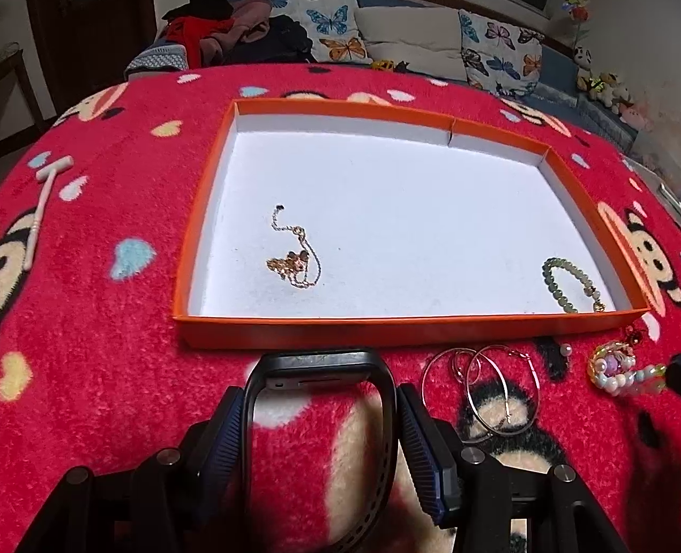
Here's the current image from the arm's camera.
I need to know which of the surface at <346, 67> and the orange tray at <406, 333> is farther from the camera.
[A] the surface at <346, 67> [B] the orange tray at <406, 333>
A

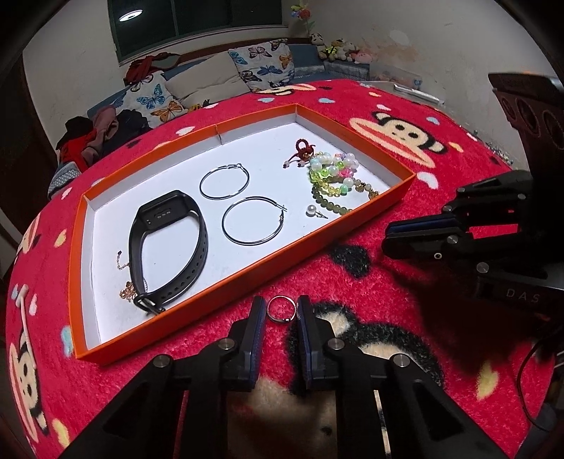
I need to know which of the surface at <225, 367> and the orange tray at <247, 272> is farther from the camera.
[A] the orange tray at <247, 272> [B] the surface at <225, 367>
A

